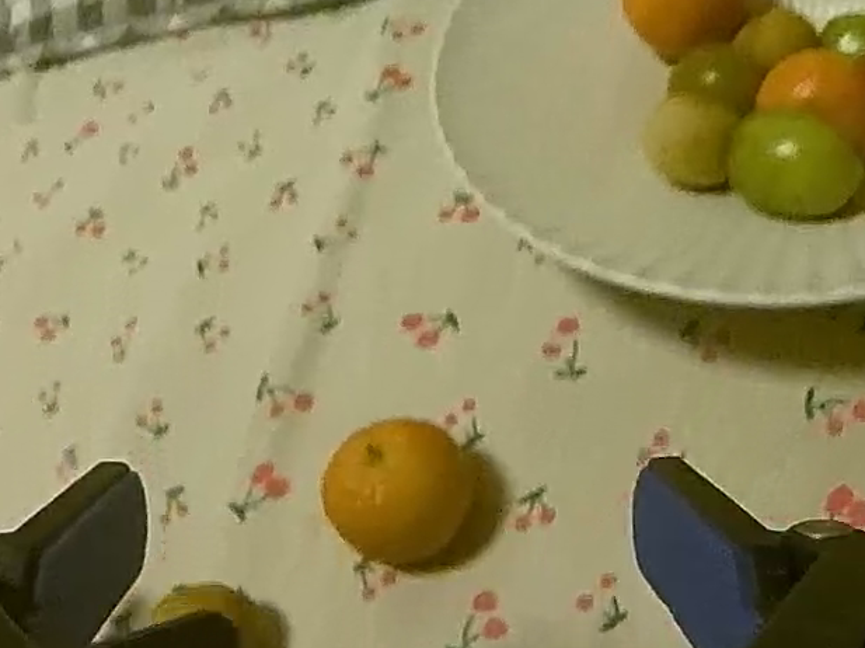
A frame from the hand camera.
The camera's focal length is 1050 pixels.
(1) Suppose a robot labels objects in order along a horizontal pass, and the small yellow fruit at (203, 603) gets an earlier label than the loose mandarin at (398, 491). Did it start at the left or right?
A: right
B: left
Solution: B
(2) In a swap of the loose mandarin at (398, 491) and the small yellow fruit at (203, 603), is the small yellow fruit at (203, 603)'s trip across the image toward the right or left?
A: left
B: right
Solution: B
